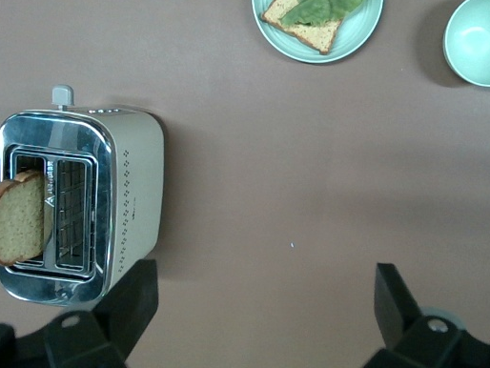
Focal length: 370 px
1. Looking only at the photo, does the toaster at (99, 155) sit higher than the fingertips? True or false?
true
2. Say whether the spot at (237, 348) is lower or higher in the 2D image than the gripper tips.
lower
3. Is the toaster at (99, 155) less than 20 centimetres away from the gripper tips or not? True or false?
false
